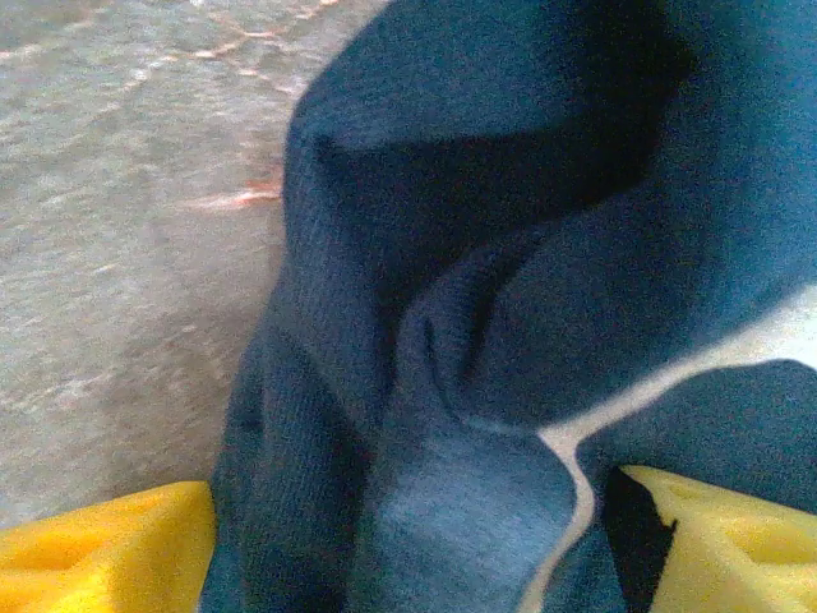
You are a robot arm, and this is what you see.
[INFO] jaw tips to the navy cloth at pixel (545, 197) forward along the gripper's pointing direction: 19 millimeters
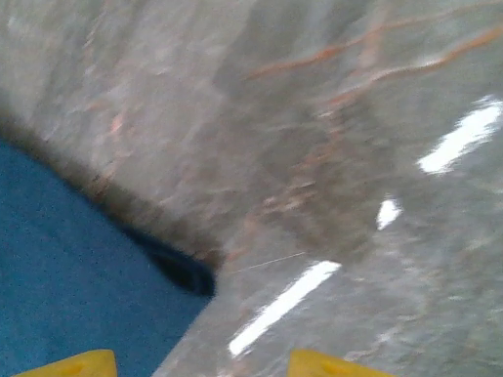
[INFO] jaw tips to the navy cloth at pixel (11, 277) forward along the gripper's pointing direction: 49 millimeters
